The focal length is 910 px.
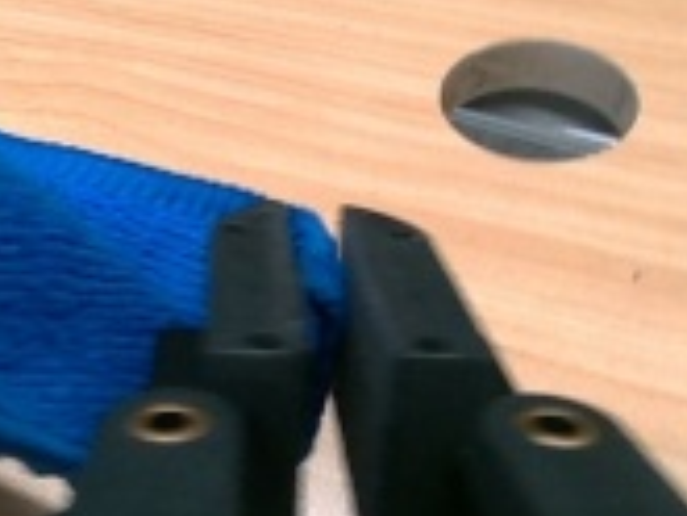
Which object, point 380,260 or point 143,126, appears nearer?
point 380,260

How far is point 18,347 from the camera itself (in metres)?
0.100

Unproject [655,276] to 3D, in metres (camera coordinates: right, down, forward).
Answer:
(0.066, 0.004, 0.203)

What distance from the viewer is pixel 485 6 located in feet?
0.890

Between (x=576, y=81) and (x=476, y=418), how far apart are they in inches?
7.76

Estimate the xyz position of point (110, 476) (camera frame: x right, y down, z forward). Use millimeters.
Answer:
(-17, 16, 63)

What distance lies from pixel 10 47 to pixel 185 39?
0.056 metres

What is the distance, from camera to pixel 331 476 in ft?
0.571

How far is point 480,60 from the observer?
0.257 meters

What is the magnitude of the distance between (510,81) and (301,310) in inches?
7.30

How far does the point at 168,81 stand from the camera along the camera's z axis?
0.256 m

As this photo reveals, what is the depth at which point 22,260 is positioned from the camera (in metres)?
0.098

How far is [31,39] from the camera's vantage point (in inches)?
10.73

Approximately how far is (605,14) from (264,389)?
8.58 inches

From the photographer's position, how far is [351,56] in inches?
10.19

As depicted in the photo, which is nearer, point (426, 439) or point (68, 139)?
point (426, 439)

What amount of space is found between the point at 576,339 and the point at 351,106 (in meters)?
0.090

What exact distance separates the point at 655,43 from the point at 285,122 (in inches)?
4.04

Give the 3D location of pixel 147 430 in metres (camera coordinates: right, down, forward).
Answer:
(-0.016, 0.014, 0.071)

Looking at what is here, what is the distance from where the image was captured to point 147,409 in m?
0.072
